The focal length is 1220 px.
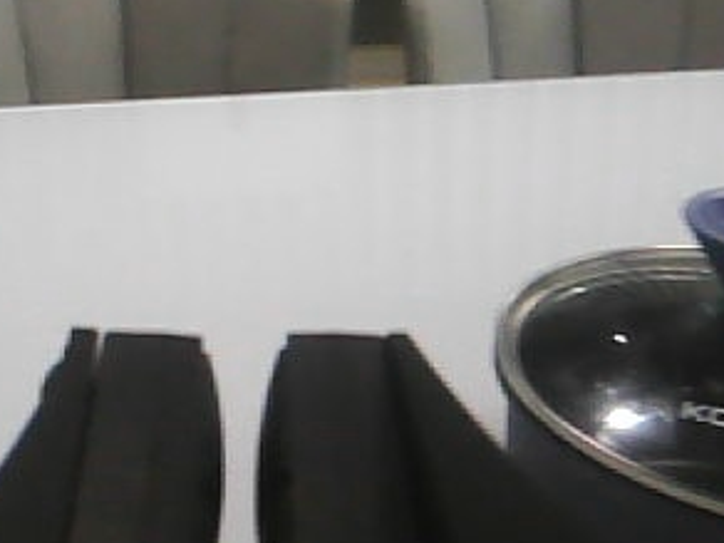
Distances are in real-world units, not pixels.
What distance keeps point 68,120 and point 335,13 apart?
0.447 metres

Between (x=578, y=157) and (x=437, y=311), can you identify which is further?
(x=578, y=157)

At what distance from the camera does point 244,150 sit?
82.0cm

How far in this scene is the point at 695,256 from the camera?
47.3cm

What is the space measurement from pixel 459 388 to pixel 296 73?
76.2cm

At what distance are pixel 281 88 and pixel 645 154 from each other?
1.743ft

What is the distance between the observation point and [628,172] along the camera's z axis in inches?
31.52

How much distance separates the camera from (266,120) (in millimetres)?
873

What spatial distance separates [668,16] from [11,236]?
903 mm

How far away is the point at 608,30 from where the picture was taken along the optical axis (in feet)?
4.503

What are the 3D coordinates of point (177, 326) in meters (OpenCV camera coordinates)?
(-0.090, 0.027, 0.595)

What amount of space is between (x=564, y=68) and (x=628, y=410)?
1.051m

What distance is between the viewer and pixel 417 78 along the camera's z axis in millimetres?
1263

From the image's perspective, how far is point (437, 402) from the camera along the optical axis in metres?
0.105

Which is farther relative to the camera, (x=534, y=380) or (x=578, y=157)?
(x=578, y=157)

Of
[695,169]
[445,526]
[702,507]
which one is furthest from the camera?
[695,169]

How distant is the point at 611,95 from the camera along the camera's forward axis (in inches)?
37.08

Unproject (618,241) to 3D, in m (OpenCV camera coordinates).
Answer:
(0.142, -0.018, 0.703)

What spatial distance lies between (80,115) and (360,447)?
0.809m

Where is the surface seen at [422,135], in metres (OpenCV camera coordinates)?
(0.042, -0.095, 0.853)

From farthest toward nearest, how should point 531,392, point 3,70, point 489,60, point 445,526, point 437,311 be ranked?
1. point 489,60
2. point 3,70
3. point 437,311
4. point 531,392
5. point 445,526

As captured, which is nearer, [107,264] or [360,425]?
[360,425]

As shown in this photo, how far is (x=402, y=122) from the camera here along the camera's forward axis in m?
0.873
